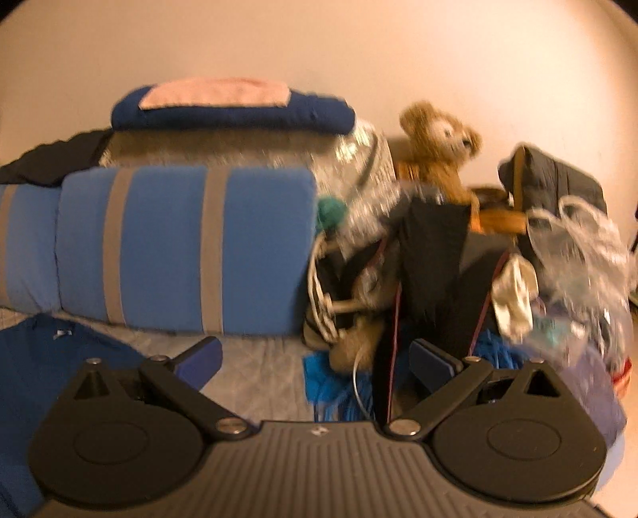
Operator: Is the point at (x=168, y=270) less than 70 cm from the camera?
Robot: yes
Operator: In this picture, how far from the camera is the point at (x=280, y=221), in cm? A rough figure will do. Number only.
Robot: 52
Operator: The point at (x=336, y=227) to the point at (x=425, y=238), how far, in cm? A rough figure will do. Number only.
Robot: 17
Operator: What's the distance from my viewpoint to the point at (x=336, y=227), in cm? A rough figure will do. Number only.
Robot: 56
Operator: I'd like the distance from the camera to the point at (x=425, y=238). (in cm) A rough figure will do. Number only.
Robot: 46
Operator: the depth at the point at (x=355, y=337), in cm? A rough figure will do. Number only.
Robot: 47
